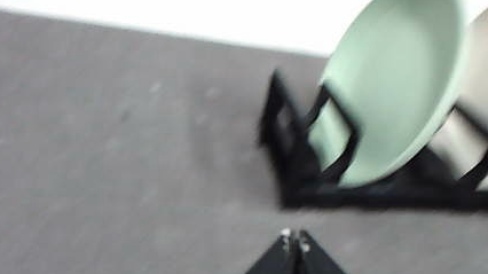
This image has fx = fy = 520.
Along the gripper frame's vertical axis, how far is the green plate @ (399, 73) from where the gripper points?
Down: 3.7 cm.
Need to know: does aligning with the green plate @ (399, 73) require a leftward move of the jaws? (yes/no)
No.
